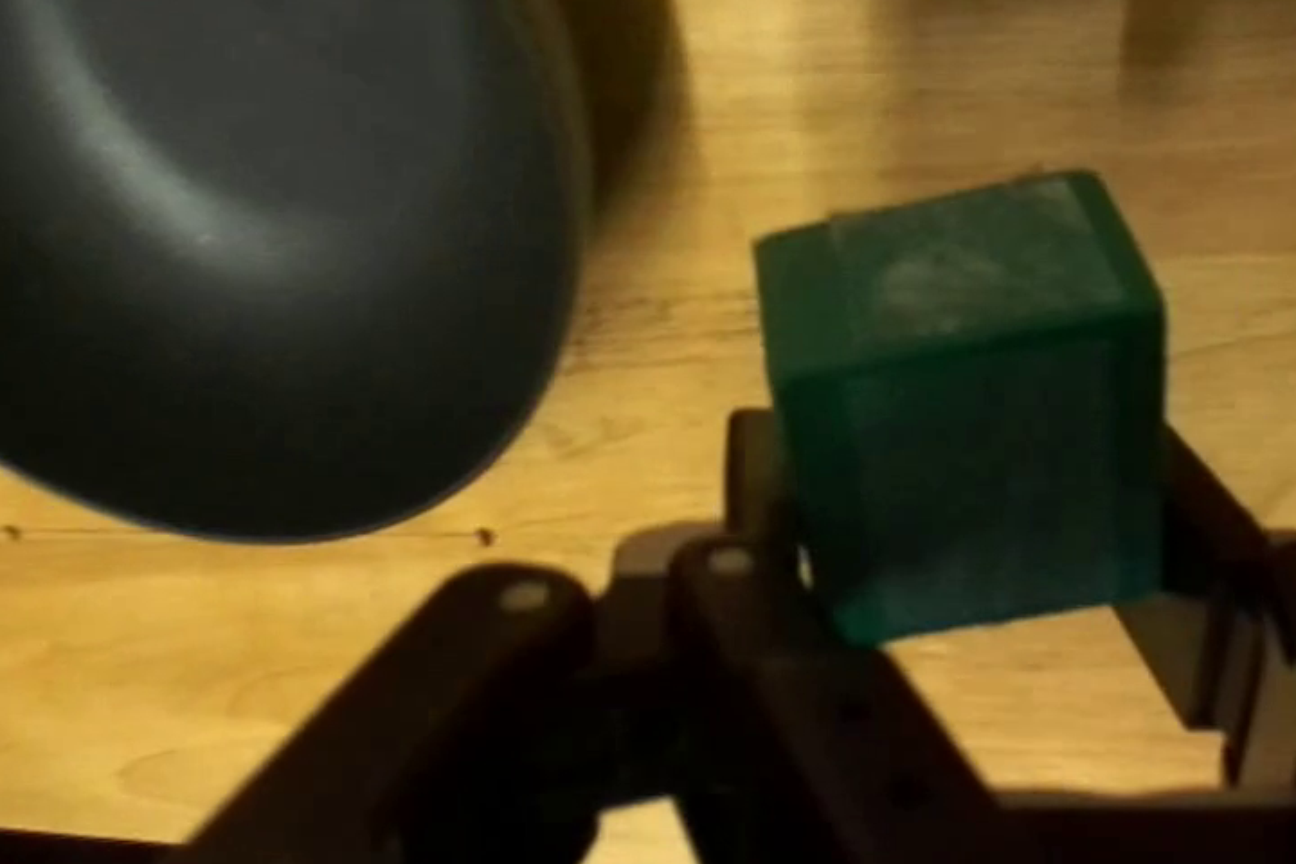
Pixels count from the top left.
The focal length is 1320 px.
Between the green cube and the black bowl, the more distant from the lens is the black bowl.
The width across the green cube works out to 4 cm.
